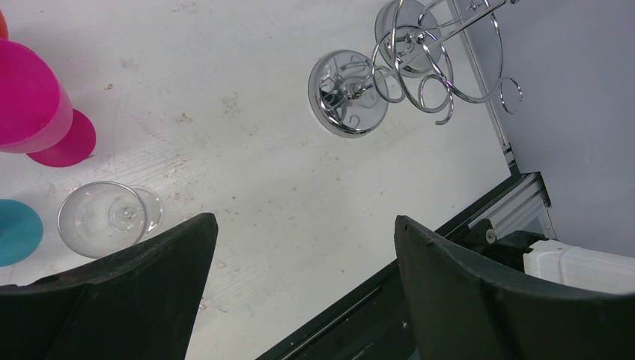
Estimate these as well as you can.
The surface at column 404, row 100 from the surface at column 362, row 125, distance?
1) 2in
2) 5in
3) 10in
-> 2
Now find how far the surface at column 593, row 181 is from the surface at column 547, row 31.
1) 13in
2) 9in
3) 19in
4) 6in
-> 1
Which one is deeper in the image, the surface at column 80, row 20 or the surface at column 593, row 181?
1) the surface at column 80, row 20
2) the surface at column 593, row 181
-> 2
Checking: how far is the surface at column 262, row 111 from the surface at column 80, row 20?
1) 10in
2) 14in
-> 1
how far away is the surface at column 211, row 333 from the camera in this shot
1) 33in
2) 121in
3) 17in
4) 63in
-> 3
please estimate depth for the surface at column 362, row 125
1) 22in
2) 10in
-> 1
